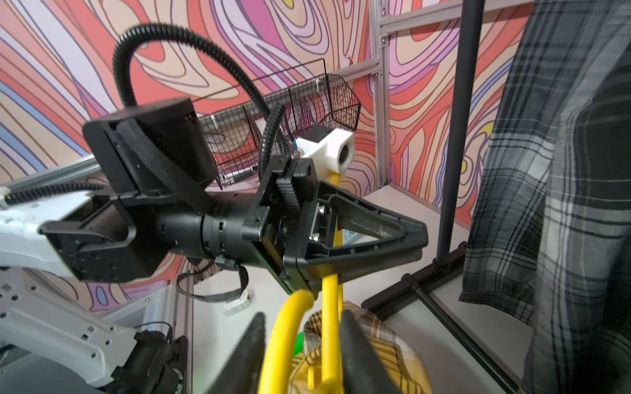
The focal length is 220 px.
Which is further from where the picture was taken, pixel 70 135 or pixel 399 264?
pixel 70 135

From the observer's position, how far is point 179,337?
506 millimetres

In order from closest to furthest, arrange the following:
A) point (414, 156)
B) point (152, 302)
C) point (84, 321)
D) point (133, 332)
point (84, 321) < point (133, 332) < point (152, 302) < point (414, 156)

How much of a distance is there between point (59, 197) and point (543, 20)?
19.94 inches

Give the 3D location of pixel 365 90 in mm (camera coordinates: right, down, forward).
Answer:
(189, -309, 682)

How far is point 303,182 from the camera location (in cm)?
15.5

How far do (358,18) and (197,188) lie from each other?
656 mm

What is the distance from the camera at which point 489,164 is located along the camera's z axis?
0.991 feet

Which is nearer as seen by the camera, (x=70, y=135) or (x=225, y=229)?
(x=225, y=229)

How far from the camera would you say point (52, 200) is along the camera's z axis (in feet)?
0.697

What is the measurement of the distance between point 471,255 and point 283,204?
1.236 ft

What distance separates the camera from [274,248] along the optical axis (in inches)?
5.74

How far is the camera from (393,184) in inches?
32.61

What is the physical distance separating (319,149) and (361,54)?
1.847 feet

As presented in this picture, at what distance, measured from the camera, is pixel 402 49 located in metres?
0.598

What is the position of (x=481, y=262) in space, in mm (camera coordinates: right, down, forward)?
(304, 105, 377)

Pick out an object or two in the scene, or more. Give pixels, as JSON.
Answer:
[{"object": "yellow hanger", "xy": [329, 293]}]

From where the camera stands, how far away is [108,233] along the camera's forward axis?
175mm
